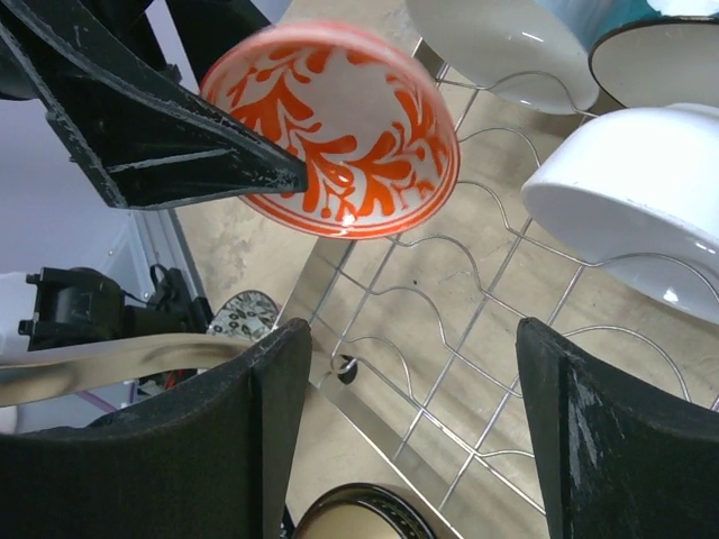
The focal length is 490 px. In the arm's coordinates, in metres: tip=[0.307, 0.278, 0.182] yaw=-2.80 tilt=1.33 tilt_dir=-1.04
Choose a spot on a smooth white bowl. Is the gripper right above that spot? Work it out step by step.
Smooth white bowl: at (673, 182)
Spot straight below the gripper: (596, 389)
Error right in the image ≈ 0.072 m
Error up in the image ≈ 0.051 m
Image right, in the arm's axes = (cos(yaw), sin(yaw)) = (cos(-2.80), sin(-2.80)) = (-0.942, -0.335)
Image up, in the arm's axes = (-sin(yaw), cos(yaw)) = (0.335, -0.942)
Move = error right × image right + error up × image up = 0.072 × (-0.942, -0.335) + 0.051 × (0.335, -0.942) = (-0.051, -0.072) m
Goal = tip + move = (0.307, 0.278) + (-0.051, -0.072) = (0.256, 0.206) m
Length of the move = √((-0.051)² + (-0.072)²) = 0.088 m
Lined up (within 0.02 m)? 0.088 ≥ 0.02, so no
